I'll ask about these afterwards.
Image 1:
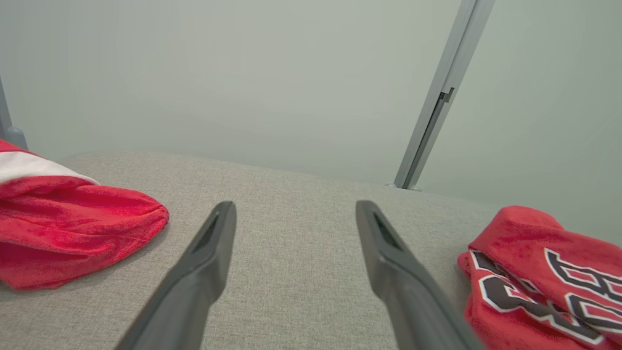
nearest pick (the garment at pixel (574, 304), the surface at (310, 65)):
garment at pixel (574, 304)
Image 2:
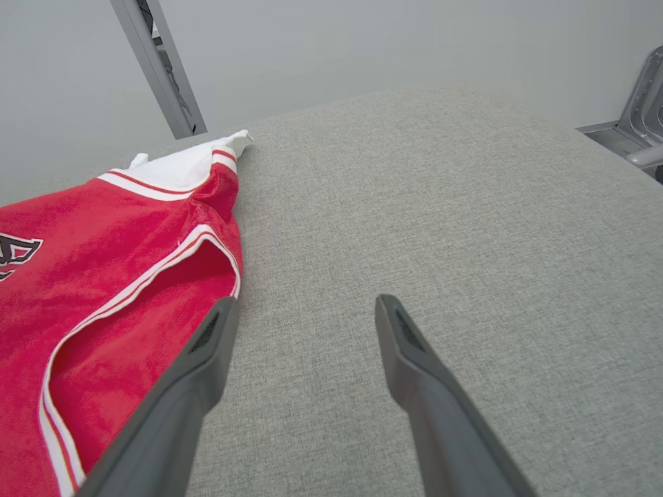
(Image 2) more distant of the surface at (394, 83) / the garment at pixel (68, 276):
surface at (394, 83)
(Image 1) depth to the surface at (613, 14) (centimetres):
65
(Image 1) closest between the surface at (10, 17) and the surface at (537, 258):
surface at (537, 258)
